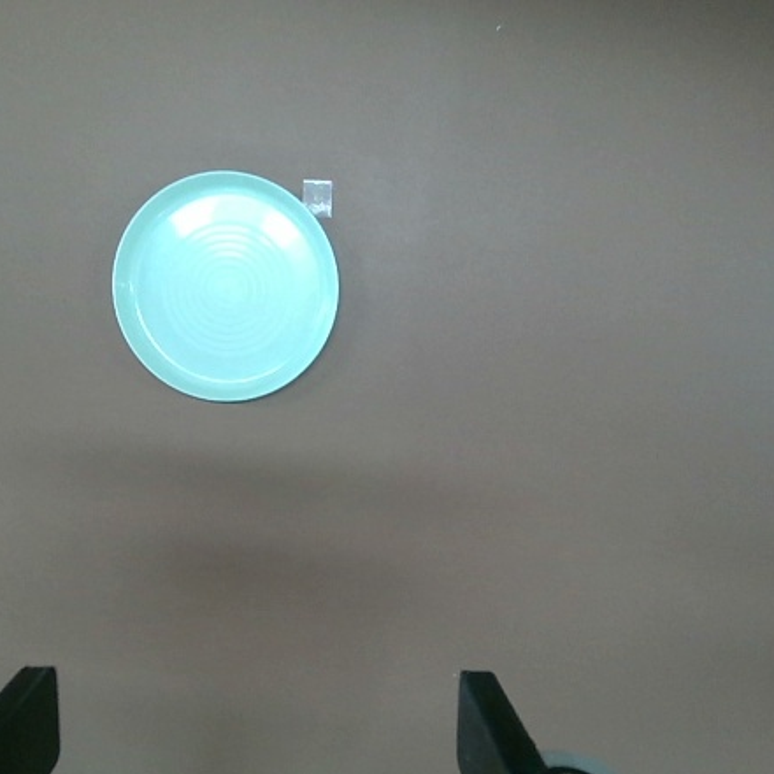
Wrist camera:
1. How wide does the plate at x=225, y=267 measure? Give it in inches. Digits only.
7.3
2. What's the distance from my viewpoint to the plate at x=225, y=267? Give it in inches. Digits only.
22.1
